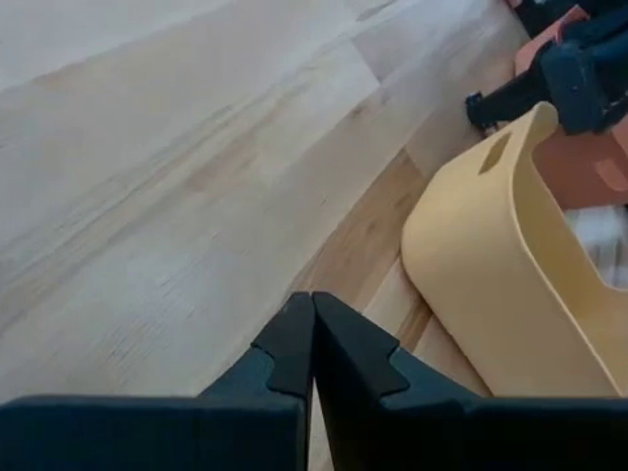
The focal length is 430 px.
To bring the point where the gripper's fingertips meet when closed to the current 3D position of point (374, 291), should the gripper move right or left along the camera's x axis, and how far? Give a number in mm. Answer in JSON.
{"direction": "right", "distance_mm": 34}

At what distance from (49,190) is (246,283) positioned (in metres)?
0.089

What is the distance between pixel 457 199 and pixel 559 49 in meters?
0.135

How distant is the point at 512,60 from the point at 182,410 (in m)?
0.573

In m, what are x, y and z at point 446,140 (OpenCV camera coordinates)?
(0.107, -0.077, 0.354)

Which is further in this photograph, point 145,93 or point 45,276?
point 145,93

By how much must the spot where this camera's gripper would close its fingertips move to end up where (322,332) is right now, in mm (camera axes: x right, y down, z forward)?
(1, 0, -24)

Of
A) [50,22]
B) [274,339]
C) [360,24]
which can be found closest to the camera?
[274,339]

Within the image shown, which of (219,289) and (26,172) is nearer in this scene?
(26,172)

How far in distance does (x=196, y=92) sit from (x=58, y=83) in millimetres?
62

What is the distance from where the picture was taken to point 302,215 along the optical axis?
8.93 inches

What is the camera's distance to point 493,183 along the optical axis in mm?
222

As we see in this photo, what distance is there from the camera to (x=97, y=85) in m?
0.169

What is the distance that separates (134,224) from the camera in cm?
16.5

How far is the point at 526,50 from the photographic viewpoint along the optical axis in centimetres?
49.4

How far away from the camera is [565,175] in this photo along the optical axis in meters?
0.419

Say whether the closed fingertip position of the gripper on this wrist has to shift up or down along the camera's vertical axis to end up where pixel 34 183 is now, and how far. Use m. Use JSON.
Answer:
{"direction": "up", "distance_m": 0.039}

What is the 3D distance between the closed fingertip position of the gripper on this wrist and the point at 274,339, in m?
0.035

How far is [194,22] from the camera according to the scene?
0.698ft

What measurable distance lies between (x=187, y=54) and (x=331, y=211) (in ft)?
0.365

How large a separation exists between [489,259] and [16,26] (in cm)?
23.0

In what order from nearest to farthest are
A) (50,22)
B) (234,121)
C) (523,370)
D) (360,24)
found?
(50,22)
(234,121)
(523,370)
(360,24)

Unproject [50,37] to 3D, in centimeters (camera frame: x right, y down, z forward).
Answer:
(-10.6, -8.0, 16.2)

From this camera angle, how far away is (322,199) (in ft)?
0.788

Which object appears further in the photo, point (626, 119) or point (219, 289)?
point (626, 119)

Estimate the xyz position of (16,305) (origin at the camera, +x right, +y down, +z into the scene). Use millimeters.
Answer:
(-99, 23, 131)

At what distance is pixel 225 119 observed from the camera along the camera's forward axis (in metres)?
0.209
